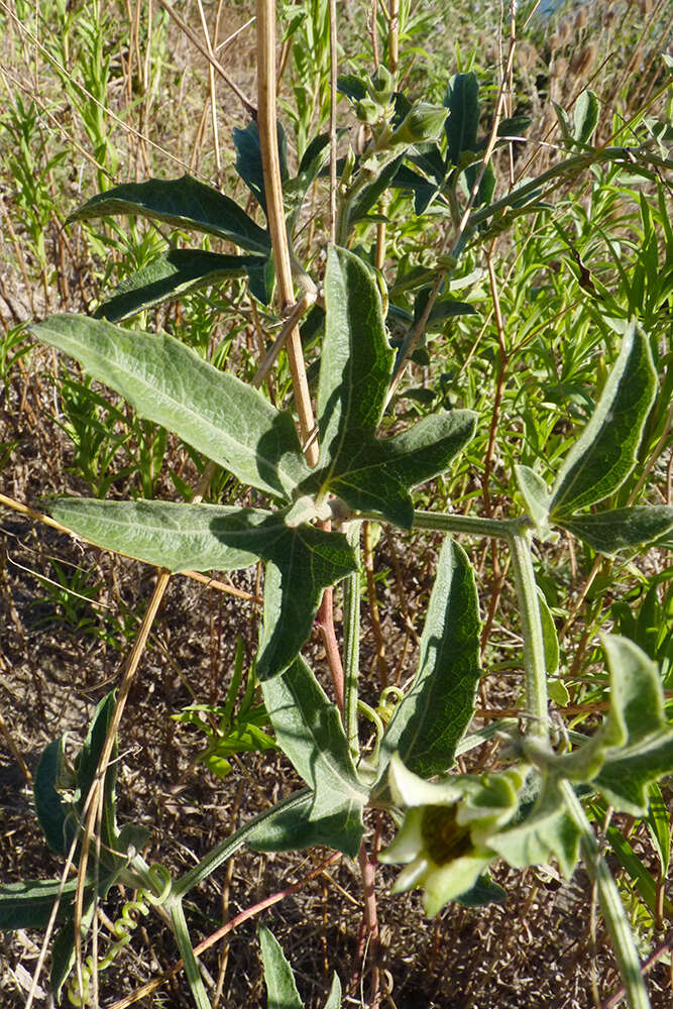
Which is nearer to us in this shot, the small green leaflet at pixel (225, 552) or the pale green flower? Answer: the pale green flower
how far away is the lobed leaf at pixel (187, 398) from the camera in this shot
Give it in inches. Answer: 11.8 inches
distance camera the vine stem at pixel (530, 635)
Give it in inches. Answer: 11.7 inches
